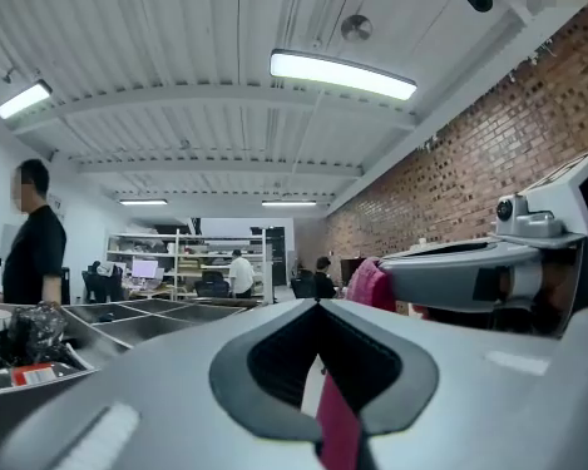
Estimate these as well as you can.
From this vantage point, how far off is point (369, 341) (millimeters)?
73 mm
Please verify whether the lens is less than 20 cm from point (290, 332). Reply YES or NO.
YES
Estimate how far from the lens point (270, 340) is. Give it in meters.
0.078 m
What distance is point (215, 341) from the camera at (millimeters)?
72 mm
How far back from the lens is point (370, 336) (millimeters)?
72 mm
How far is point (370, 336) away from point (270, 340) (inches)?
1.7 in
